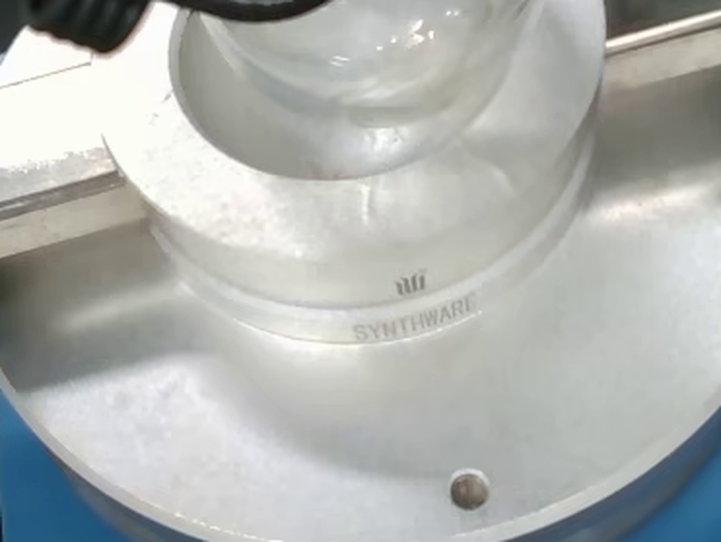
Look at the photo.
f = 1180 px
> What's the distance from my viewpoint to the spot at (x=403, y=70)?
16.6 cm
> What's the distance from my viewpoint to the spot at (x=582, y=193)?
20.2 cm
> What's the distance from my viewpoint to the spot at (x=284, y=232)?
17.6 cm
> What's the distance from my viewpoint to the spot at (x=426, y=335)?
19.2 cm
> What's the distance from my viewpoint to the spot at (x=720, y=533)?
20.3 cm
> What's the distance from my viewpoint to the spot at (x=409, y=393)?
18.9 cm
